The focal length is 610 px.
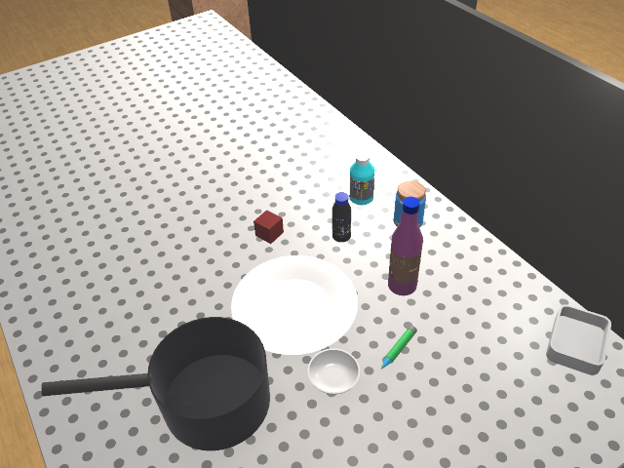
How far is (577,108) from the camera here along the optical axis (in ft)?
4.04

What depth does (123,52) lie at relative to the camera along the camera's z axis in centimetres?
204.7

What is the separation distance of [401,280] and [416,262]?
0.05 m

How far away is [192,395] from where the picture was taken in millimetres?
1102

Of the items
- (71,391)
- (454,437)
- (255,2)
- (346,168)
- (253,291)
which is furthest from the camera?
(255,2)

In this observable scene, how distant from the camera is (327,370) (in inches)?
44.52

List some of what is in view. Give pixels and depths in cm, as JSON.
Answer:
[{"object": "pot", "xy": [199, 382], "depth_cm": 112.0}, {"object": "tray", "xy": [579, 339], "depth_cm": 116.6}, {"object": "bottle", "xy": [341, 217], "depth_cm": 131.9}, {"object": "plate", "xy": [295, 304], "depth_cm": 124.4}]

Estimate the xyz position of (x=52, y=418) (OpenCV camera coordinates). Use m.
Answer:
(-0.468, 0.333, 1.080)

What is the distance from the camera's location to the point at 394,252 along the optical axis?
3.891 ft

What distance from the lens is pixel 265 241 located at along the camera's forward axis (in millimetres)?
1382

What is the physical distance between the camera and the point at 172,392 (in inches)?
43.59

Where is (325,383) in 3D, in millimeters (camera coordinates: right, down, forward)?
(24, 273, 1112)

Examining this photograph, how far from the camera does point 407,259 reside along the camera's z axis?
1181 mm

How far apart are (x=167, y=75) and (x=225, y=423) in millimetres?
1291

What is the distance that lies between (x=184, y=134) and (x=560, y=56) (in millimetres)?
970

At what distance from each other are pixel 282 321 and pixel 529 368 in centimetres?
47.1

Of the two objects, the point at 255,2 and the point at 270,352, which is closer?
the point at 270,352

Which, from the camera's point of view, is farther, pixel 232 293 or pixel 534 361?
pixel 232 293
